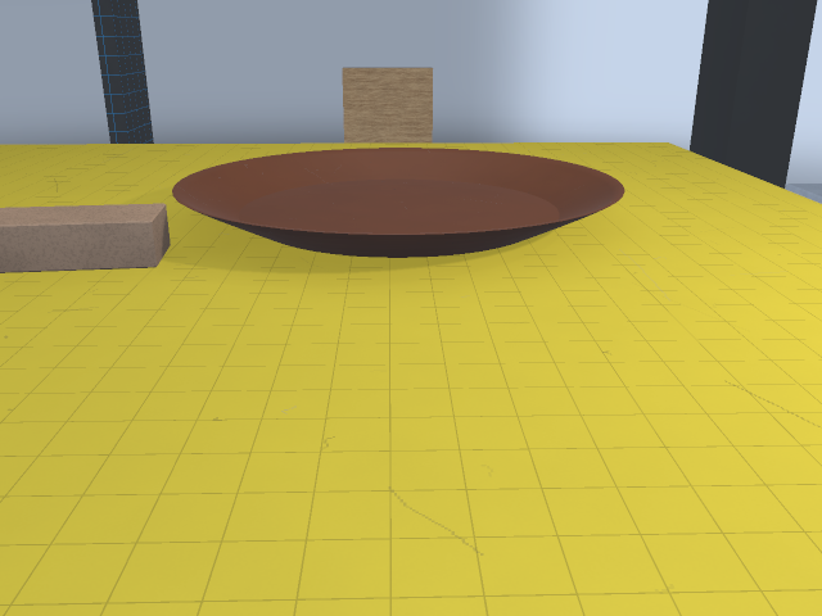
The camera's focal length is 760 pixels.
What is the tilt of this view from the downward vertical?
70 deg.
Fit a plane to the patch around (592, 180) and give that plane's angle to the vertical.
61 deg.
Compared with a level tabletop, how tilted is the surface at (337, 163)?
28 deg.
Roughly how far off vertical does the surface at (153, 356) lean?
90 deg.
